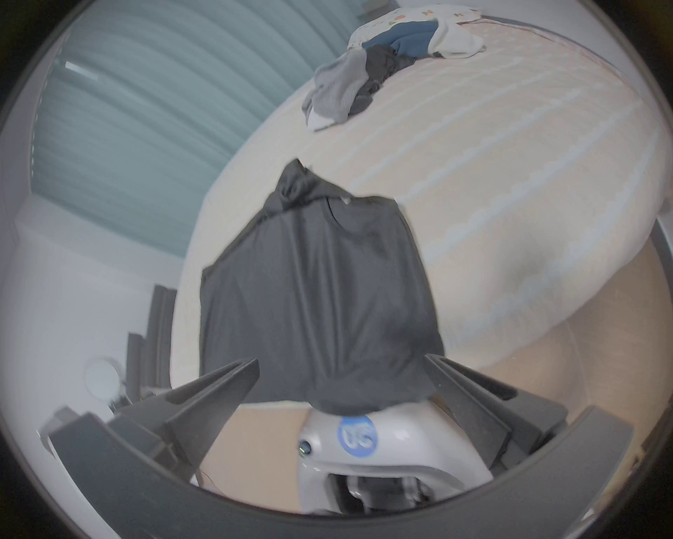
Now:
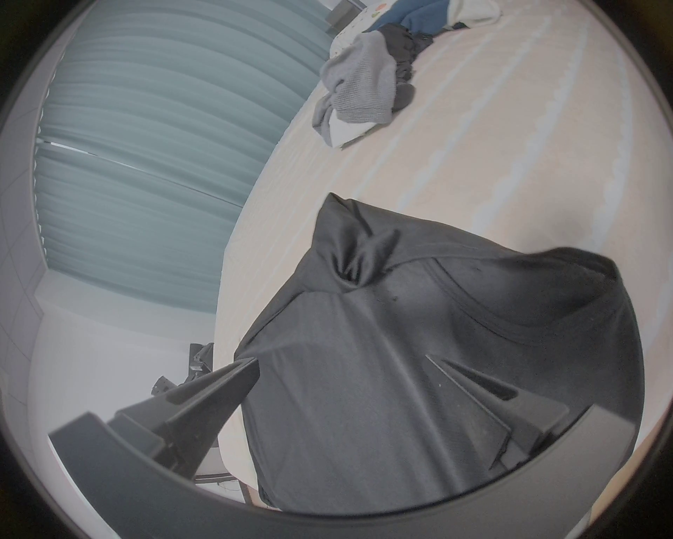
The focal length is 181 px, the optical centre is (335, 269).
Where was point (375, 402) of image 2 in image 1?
[281, 272]
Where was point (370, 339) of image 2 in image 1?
[287, 239]
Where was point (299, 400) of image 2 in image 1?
[242, 288]
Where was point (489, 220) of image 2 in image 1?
[357, 185]
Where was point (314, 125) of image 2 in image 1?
[303, 108]
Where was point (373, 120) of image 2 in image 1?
[333, 119]
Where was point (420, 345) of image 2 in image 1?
[307, 240]
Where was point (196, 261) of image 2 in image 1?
[176, 202]
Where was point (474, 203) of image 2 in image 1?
[354, 176]
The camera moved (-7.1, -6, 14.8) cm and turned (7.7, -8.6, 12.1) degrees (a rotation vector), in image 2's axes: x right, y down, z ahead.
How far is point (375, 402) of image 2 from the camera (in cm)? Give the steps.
Match in image 1: (281, 272)
Lens distortion: too large to triangulate
Depth ≈ 13.5 cm
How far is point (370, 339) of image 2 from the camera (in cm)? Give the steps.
Match in image 1: (287, 239)
Lens distortion: small
With the camera's turn undone = (287, 239) rotated by (-7.7, 8.6, -12.1) degrees = (313, 271)
Disparity in y = 271 - 339 = -68 px
Pixels from centre = 271 - 269 = 2 px
Depth = (focal length · move down - pixels from centre · move ahead) / disparity = (181 · (-6) - 2 · 14.8) / (-68) = (-1086 - 29.6) / (-68) = -1115.6 / (-68) = 16.4 cm
